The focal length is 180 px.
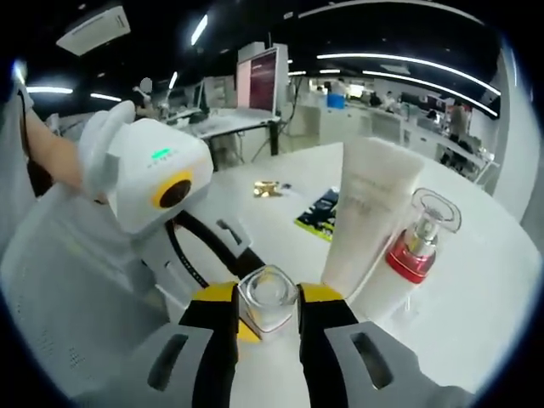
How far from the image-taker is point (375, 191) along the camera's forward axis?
4.10 inches

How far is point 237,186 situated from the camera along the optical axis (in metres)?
0.44

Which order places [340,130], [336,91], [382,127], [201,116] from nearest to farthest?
[201,116] → [382,127] → [340,130] → [336,91]

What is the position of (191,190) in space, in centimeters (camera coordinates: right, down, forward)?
(-5.0, -0.9, 11.0)

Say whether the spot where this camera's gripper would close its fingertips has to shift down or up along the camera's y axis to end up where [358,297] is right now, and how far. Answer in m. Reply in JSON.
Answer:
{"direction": "down", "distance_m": 0.029}

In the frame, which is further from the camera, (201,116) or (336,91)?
(336,91)

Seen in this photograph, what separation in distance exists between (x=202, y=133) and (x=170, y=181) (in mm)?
453

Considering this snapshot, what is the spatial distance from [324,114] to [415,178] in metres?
2.96

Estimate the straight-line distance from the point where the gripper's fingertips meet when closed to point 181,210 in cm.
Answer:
9.5

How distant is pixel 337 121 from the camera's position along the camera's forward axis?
7.676 ft

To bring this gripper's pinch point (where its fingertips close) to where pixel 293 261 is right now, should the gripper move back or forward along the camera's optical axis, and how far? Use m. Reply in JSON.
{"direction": "forward", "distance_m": 0.123}

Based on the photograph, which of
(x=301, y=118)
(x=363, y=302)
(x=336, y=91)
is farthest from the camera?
(x=301, y=118)

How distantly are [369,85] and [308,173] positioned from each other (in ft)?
17.48

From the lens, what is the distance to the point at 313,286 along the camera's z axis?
0.331 ft

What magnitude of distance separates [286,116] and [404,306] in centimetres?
386.7

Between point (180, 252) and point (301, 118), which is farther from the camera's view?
point (301, 118)

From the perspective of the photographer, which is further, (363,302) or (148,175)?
(363,302)

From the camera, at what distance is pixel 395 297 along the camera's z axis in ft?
0.32

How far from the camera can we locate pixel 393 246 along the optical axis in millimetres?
100

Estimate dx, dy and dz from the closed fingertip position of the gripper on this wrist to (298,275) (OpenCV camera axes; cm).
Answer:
(2.9, 4.1, 10.2)

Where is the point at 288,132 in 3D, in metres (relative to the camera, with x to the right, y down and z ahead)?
(0.401, -1.497, 3.484)

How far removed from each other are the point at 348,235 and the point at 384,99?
18.119 feet

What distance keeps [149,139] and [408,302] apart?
0.986ft

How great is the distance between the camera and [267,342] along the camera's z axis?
0.15m

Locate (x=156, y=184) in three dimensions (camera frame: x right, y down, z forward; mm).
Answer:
(-54, -10, 75)

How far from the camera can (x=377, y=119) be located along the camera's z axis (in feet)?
5.10

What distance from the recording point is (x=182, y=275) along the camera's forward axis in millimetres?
116
